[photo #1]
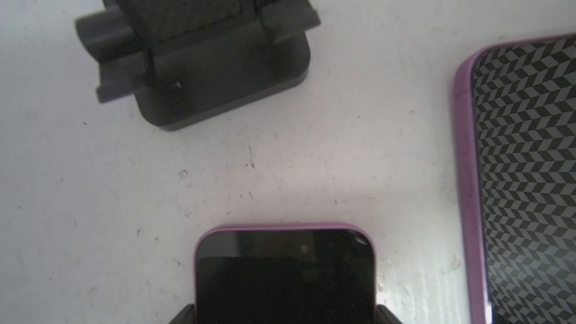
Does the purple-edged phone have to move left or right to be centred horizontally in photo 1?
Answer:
left
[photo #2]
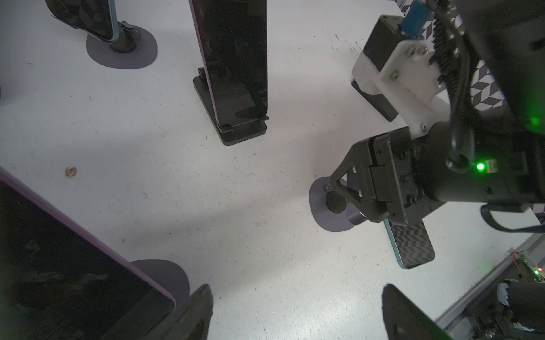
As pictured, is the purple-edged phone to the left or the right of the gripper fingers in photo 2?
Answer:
left
